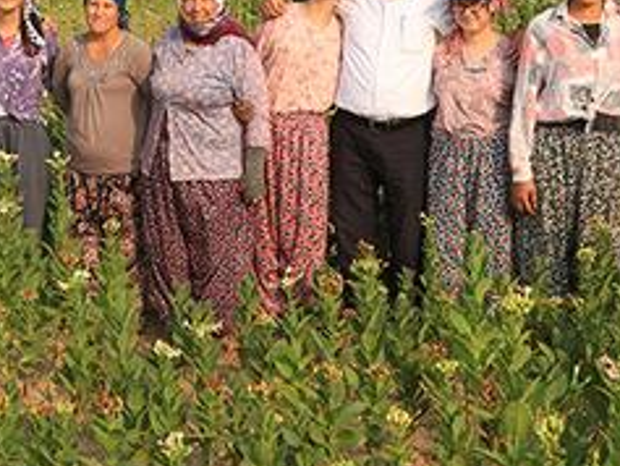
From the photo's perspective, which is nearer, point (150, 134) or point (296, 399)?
point (296, 399)

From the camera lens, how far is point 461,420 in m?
4.35

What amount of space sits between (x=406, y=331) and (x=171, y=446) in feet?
5.80

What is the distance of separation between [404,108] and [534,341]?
118 cm

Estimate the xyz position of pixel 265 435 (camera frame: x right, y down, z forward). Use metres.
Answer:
(-0.15, 0.64, 4.14)

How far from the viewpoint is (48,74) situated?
20.6 feet

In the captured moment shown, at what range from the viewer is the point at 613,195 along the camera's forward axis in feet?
18.9

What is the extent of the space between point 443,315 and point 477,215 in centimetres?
98

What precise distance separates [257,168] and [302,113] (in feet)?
1.17

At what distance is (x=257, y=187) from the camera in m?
6.05

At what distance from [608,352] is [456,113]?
1.34m

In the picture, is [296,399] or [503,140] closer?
[296,399]

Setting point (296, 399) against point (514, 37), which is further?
point (514, 37)

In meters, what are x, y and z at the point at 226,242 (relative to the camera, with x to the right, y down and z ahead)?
(-0.40, 0.04, 6.12)

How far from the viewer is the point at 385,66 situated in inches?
234

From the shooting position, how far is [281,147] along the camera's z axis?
6190 mm

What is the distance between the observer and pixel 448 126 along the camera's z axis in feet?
19.5

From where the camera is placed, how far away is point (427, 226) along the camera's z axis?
5.79m

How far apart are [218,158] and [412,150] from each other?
90 centimetres

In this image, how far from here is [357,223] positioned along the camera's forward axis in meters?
6.34

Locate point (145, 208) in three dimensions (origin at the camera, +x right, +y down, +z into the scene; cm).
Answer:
(-80, -12, 627)
